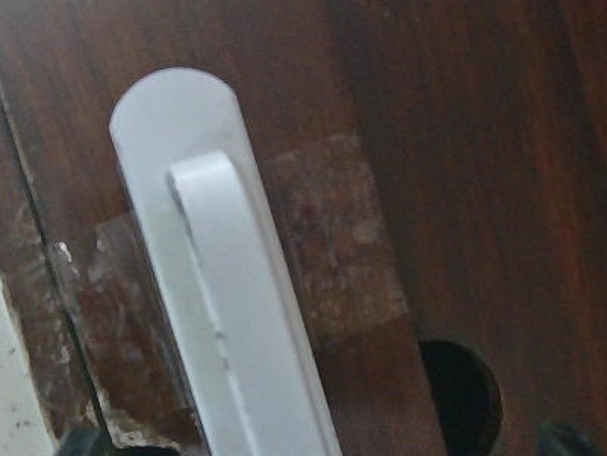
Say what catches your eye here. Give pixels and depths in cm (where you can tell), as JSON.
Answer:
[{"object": "drawer", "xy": [482, 118], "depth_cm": 19.1}, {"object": "white handle", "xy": [226, 393]}]

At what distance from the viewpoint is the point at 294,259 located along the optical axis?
0.17 meters

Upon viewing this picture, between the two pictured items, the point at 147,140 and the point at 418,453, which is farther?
the point at 418,453

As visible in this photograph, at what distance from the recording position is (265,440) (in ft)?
0.45

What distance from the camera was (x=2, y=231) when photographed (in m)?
0.16

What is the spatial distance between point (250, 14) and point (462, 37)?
5.7 cm

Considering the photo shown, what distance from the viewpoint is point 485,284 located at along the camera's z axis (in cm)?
19.2

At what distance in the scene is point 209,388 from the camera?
161 mm

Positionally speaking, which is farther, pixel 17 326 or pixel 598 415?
pixel 598 415

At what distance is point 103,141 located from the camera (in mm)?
163

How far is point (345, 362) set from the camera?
175 millimetres

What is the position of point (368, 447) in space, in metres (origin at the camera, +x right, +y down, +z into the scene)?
(0.016, 0.055, 0.177)

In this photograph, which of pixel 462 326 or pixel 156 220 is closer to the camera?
pixel 156 220

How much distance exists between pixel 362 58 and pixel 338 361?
76mm

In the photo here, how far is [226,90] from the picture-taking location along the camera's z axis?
0.16 meters

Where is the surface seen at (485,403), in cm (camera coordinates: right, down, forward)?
(4.9, 4.8, 19.3)

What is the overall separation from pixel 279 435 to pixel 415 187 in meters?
0.08

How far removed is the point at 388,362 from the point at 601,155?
8.2cm
